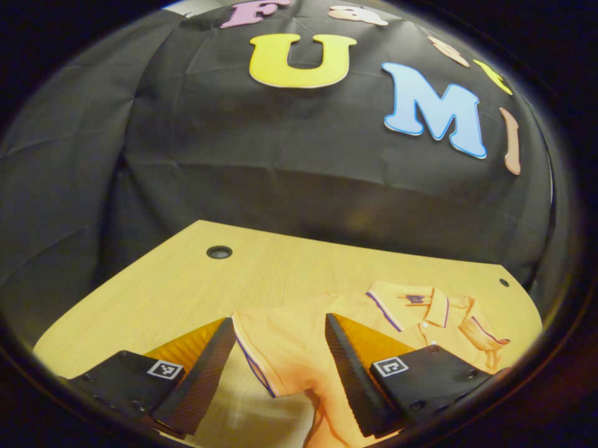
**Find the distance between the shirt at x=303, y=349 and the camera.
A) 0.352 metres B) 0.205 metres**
B) 0.205 metres

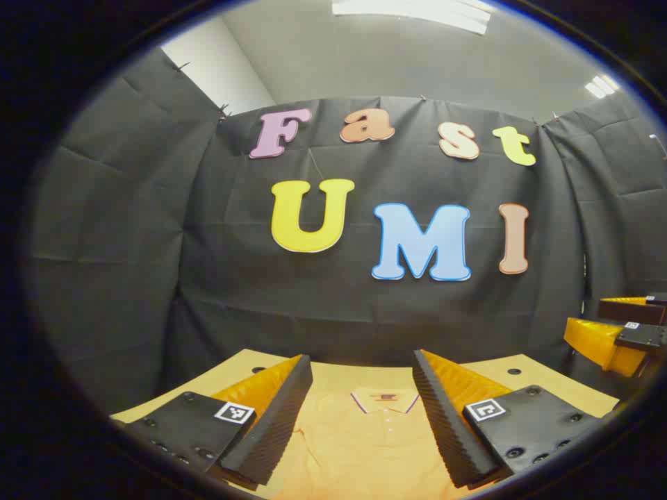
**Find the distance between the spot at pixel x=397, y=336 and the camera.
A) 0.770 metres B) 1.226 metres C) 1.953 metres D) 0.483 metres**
A) 0.770 metres

